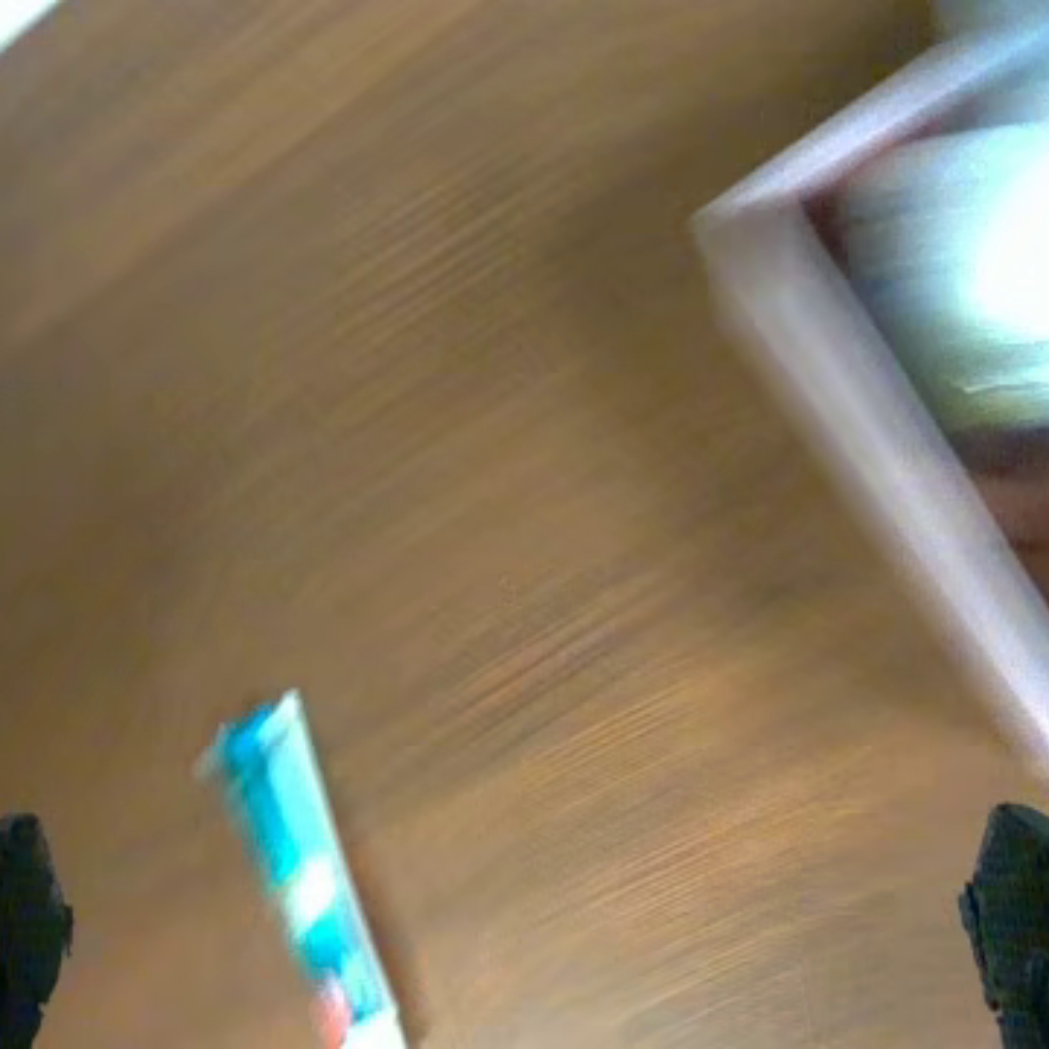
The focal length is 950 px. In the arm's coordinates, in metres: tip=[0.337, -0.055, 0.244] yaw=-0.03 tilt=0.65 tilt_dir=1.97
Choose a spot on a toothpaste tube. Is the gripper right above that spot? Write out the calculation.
Toothpaste tube: at (260, 759)
Going straight down, the gripper lands at: (732, 710)
Gap right in the picture ≈ -0.187 m
Gap up in the picture ≈ -0.026 m
Picture right, in the arm's axes = (cos(yaw), sin(yaw)) = (cos(-0.03), sin(-0.03)) = (1.000, -0.030)
Picture up, in the arm's axes = (-sin(yaw), cos(yaw)) = (0.030, 1.000)
Move = gap right · picture right + gap up · picture up = -0.187 · (1.000, -0.030) + (-0.026) · (0.030, 1.000) = (-0.188, -0.020) m
Goal = tip + move = (0.337, -0.055) + (-0.188, -0.020) = (0.149, -0.075) m
Distance to move = √((-0.188)² + (-0.020)²) = 0.189 m
Lined up (within 0.02 m)? 0.189 ≥ 0.02, so no
